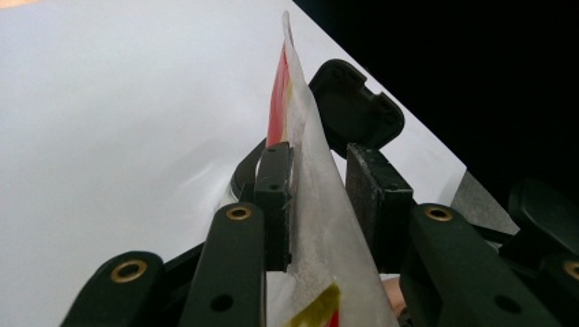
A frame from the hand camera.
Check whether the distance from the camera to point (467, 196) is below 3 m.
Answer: yes
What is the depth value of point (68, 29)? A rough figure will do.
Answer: Close to 0.31 m.
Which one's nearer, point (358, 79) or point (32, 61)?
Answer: Closer: point (358, 79)
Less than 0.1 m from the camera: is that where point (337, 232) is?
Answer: yes
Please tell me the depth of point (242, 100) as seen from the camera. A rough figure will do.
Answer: Around 0.36 m.
